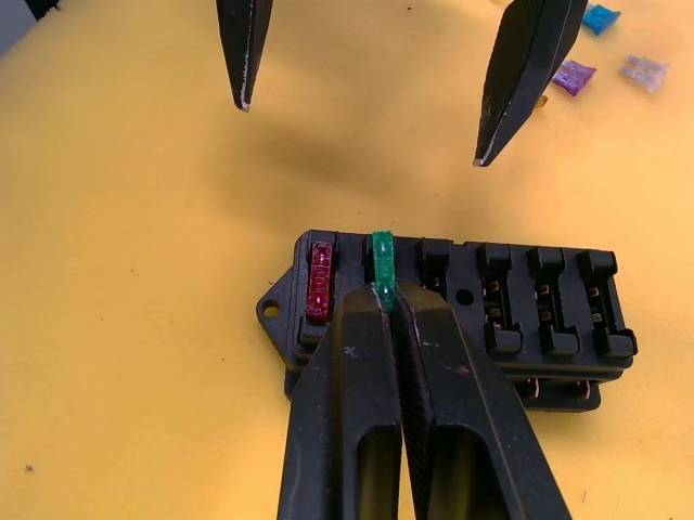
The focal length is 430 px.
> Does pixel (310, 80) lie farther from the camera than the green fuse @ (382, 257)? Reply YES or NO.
YES.
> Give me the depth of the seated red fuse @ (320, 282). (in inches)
4in.
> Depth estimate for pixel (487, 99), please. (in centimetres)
13cm.
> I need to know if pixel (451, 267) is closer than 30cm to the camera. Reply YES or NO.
YES.
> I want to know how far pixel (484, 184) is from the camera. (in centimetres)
16cm.
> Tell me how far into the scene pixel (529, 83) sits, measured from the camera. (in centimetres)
12cm.
